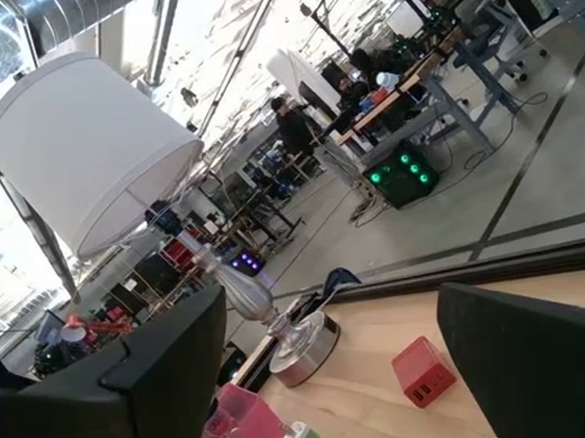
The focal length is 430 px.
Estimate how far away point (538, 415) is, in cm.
7.2
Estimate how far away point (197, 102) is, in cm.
465.6
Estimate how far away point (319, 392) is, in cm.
58.1
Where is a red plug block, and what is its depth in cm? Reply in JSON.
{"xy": [425, 378], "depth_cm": 39.3}
